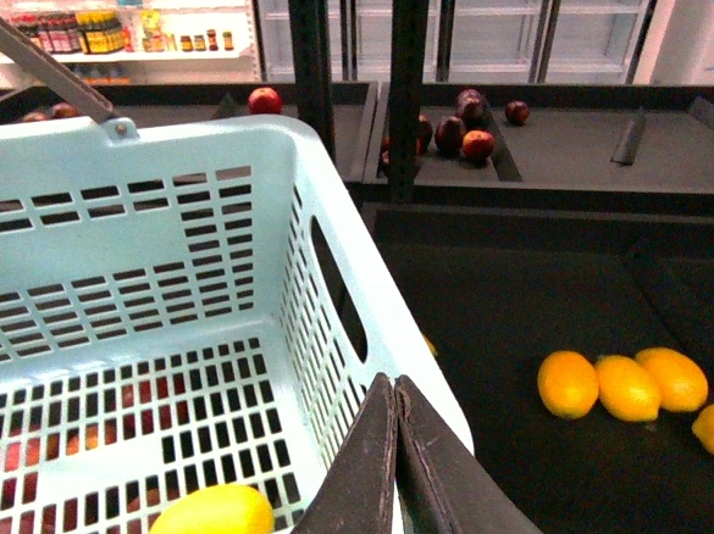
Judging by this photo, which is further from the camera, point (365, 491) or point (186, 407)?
point (186, 407)

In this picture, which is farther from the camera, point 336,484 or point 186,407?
point 186,407

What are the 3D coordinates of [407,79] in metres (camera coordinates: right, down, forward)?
(0.077, -0.288, 0.757)

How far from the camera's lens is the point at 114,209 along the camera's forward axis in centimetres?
33.1

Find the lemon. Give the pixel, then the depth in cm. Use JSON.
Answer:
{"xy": [206, 523], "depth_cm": 27.2}

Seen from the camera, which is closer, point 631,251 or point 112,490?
point 112,490

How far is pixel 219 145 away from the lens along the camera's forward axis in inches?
12.61

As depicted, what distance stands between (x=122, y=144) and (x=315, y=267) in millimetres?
143

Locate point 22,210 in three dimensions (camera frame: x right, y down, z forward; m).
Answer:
(-0.208, -0.035, 0.298)

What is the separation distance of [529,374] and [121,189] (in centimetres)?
53.2

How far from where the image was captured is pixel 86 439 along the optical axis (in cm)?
35.7

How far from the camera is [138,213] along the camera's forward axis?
326 mm

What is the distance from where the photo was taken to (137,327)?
394mm

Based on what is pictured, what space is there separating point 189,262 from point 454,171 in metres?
0.759

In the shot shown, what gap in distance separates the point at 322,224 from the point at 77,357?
0.254m

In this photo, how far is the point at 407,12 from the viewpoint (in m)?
0.698

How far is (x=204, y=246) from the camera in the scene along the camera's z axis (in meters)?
0.371

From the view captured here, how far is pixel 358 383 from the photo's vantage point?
0.845 feet
